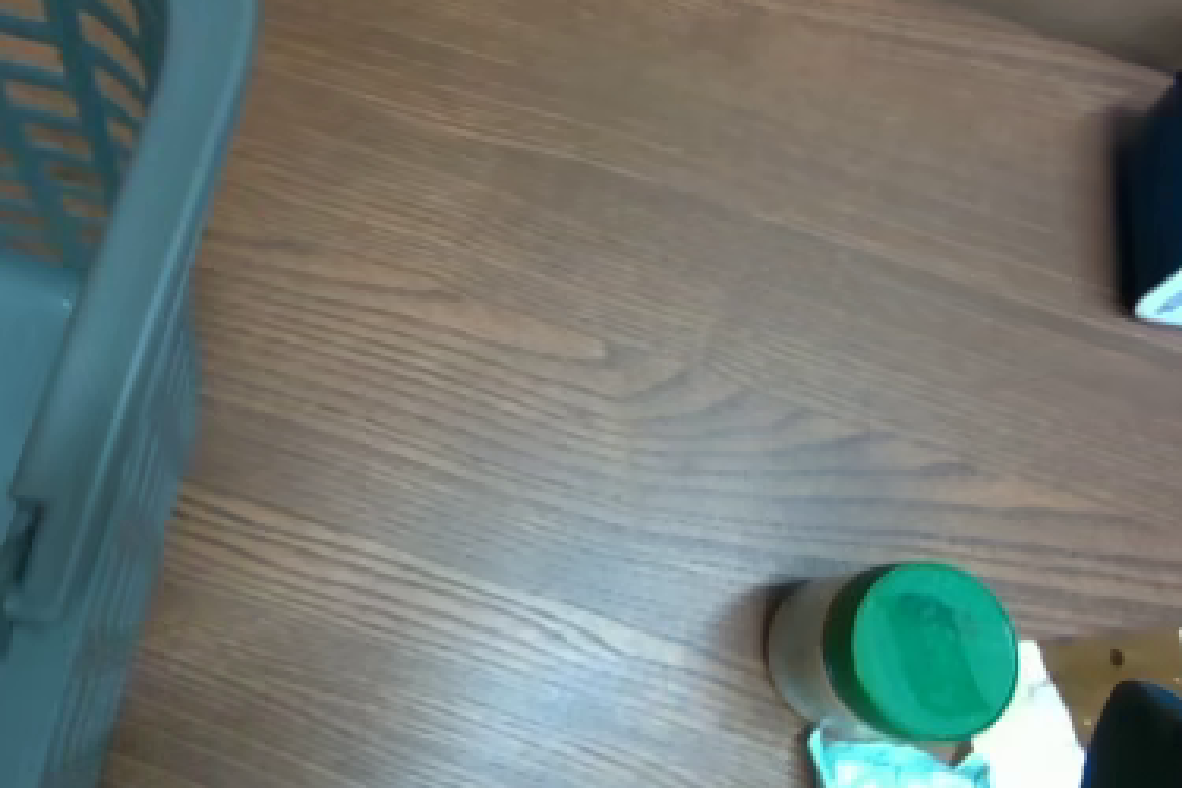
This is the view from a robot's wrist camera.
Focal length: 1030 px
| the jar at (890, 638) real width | 0.060 metres |
